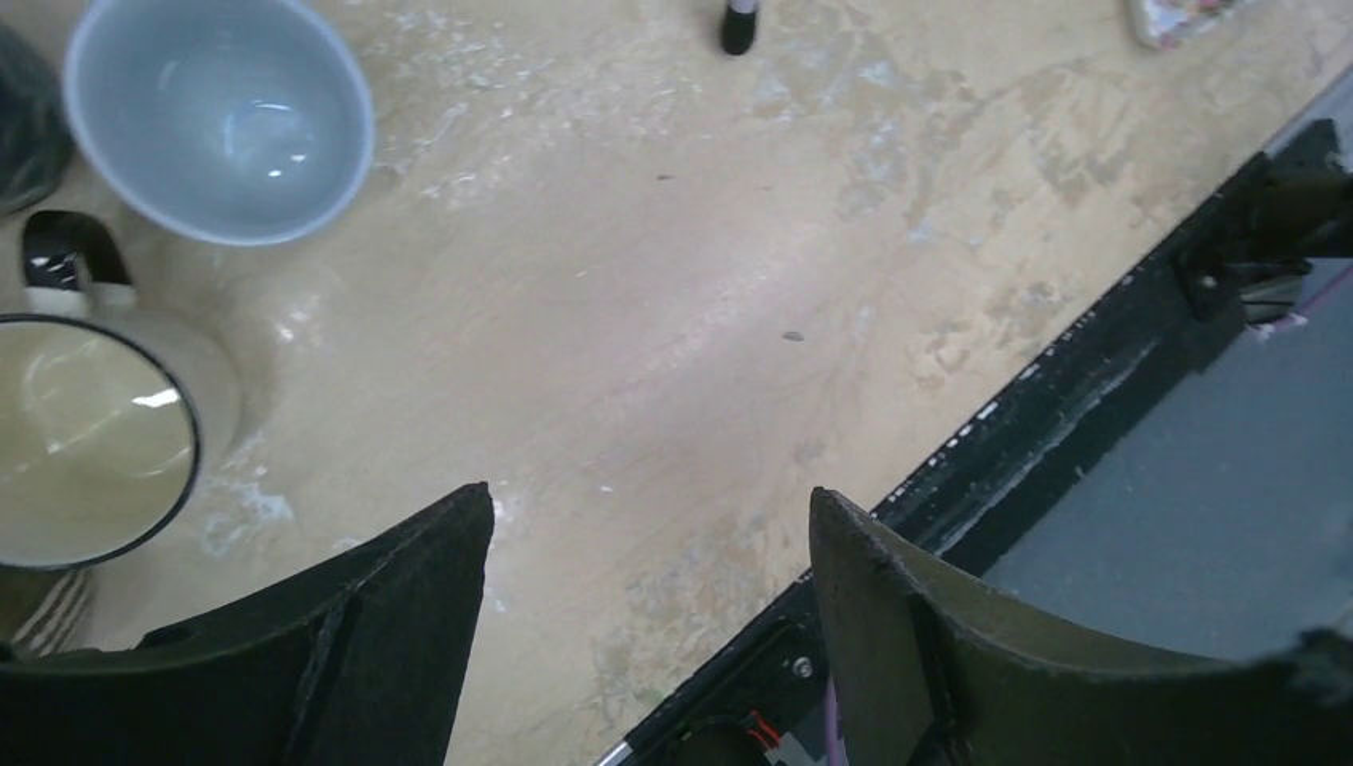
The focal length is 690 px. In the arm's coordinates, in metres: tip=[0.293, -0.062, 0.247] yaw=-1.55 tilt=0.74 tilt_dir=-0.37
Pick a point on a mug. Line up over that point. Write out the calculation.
Mug: at (120, 383)
Going straight down, the gripper lands at: (520, 364)
Error right in the picture ≈ -0.177 m
Error up in the picture ≈ -0.001 m
Picture right, in the arm's axes = (cos(yaw), sin(yaw)) = (cos(-1.55), sin(-1.55)) = (0.021, -1.000)
Picture up, in the arm's axes = (-sin(yaw), cos(yaw)) = (1.000, 0.021)
Move = error right * picture right + error up * picture up = -0.177 * (0.021, -1.000) + (-0.001) * (1.000, 0.021) = (-0.005, 0.177) m
Target = tip + move = (0.293, -0.062) + (-0.005, 0.177) = (0.288, 0.115) m
Distance to move = sqrt((-0.005)^2 + 0.177^2) = 0.177 m
Lined up before moving (within 0.02 m)? 0.177 >= 0.02, so no
